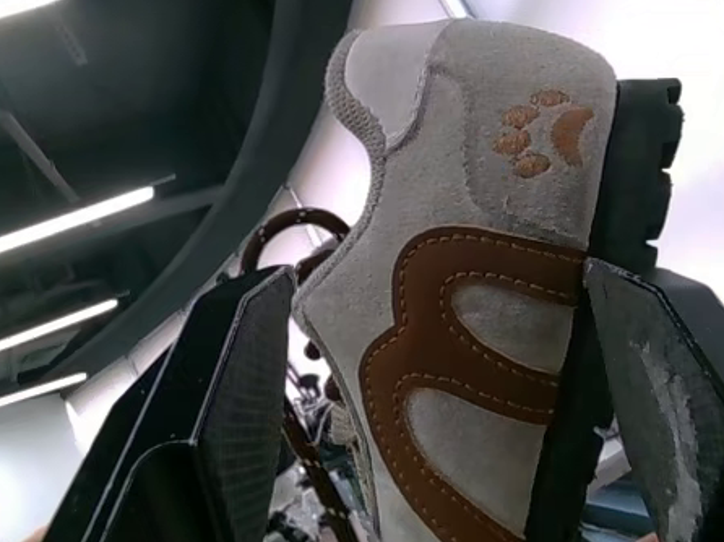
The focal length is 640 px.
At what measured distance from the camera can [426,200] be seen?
4.61 inches

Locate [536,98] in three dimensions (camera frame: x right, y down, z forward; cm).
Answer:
(3.2, -3.2, 11.3)

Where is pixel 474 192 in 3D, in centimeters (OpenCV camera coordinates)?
(2.1, -1.5, 11.5)

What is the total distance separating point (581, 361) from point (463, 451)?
0.092ft

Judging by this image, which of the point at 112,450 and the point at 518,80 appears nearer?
the point at 112,450

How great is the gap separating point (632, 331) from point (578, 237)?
2.9 centimetres

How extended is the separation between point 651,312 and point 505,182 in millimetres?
44

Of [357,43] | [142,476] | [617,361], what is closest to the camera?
[142,476]

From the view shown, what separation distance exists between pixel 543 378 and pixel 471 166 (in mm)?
41

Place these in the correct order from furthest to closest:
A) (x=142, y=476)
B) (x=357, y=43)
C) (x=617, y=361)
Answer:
(x=357, y=43)
(x=617, y=361)
(x=142, y=476)

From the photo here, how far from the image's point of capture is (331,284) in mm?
124

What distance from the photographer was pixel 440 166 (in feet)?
0.383

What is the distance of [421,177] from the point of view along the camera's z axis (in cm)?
11.8

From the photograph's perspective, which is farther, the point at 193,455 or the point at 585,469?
the point at 585,469

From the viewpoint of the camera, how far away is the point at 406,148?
0.390 ft

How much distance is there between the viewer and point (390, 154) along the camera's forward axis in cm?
12.0

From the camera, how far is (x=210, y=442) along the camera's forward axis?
6.6cm

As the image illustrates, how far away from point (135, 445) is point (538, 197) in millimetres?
78

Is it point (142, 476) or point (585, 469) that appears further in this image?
point (585, 469)

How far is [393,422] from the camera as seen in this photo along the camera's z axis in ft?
0.398

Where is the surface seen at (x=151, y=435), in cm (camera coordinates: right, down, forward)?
(-2.1, 1.7, 6.6)

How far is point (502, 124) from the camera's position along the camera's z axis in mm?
115

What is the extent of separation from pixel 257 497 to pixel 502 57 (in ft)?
0.285
